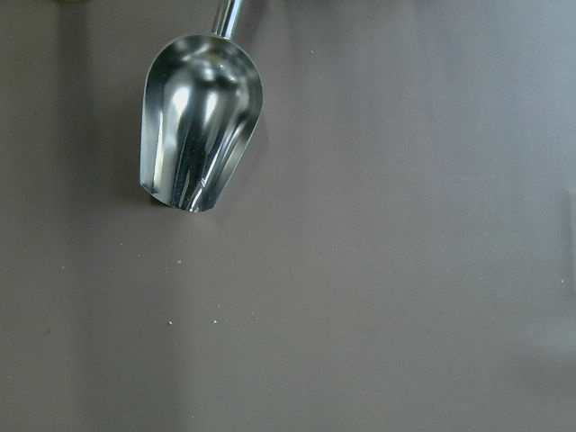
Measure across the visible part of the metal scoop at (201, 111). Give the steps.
Physical span ≈ 14.6 cm
Opposite edges: (195, 212), (207, 34)
Apparent span = √((207 − 195)² + (212 − 34)²) = 178 px
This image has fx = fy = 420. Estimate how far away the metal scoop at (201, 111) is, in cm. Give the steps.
Depth = focal length × physical span / apparent span = 420 × 14.6 / 178 = 34.4 cm
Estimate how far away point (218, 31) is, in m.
0.338
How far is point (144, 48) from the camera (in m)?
0.380
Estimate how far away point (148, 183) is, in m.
0.354
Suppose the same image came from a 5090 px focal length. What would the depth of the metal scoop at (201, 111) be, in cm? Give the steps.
Depth = focal length × physical span / apparent span = 5090 × 14.6 / 178 = 417.5 cm
